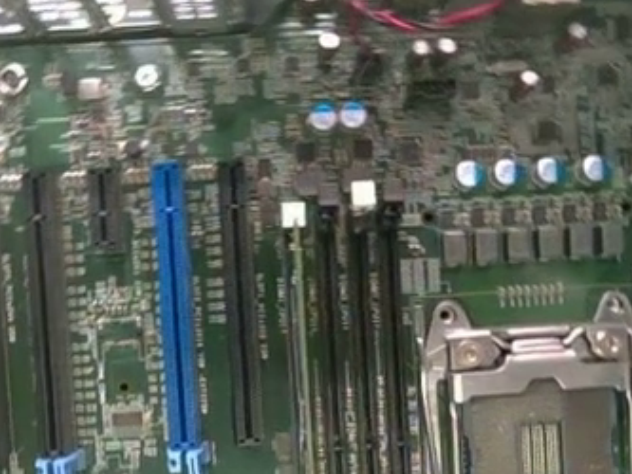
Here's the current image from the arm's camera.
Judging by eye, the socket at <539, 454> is 24.0 centimetres from the camera.
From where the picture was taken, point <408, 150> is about 24.8 centimetres away.
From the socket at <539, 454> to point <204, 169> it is 14.4 centimetres.
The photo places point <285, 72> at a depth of 25.0 centimetres.
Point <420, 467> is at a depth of 23.9 centimetres.
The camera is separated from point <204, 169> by 24.6 centimetres.
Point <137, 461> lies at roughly 23.7 centimetres from the camera.
